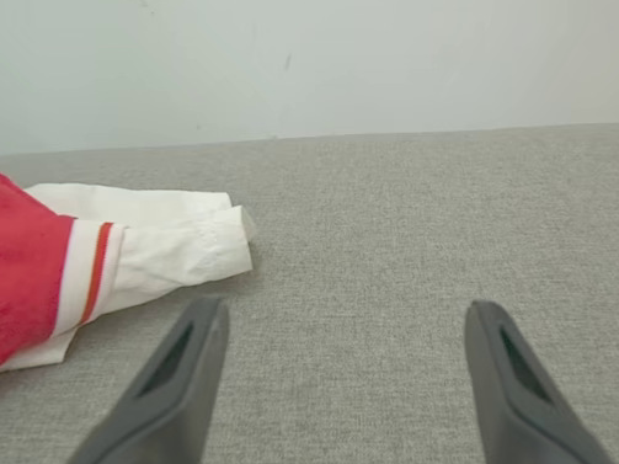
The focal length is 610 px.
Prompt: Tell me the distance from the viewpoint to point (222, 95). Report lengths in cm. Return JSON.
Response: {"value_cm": 71.3}

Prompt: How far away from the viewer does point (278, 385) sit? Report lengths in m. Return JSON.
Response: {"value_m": 0.224}

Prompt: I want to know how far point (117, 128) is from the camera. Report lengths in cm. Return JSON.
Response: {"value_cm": 74.7}

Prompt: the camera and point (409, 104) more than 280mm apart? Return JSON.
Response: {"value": true}

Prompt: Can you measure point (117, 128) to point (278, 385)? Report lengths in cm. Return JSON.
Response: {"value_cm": 59.5}

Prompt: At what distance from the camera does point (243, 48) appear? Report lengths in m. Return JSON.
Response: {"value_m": 0.682}

